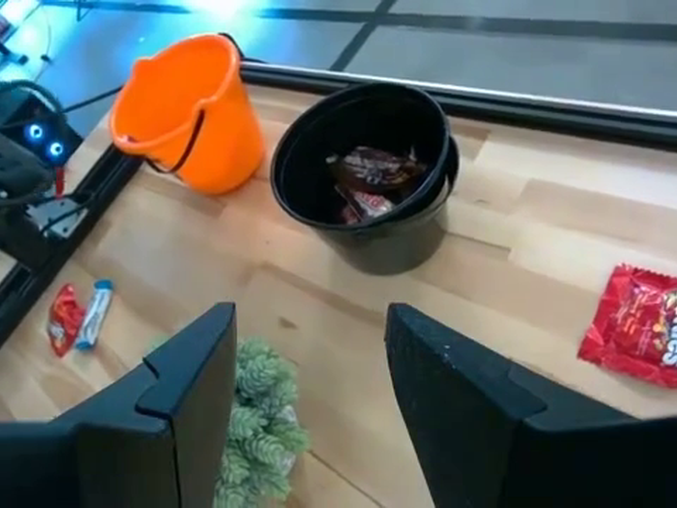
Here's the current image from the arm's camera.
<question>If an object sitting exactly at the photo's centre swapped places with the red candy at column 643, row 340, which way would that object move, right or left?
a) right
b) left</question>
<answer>a</answer>
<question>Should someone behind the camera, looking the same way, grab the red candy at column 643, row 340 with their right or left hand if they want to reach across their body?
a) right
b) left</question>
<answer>b</answer>
